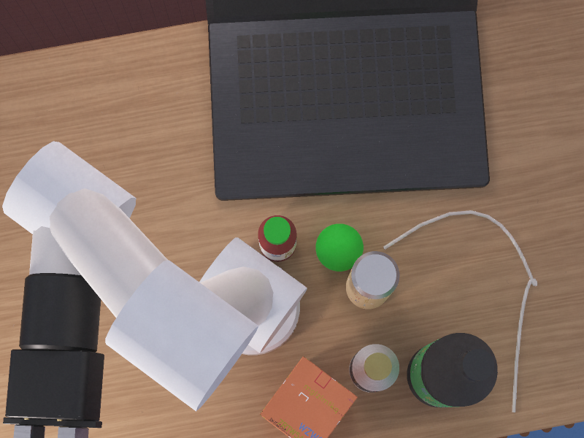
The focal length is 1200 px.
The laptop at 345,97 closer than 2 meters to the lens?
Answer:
yes
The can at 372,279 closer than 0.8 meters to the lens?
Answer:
no
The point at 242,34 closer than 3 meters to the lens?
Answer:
yes
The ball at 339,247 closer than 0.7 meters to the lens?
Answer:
no
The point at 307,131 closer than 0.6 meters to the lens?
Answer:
no
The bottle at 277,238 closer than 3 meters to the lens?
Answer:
yes
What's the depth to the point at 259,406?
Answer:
Close to 1.42 meters.
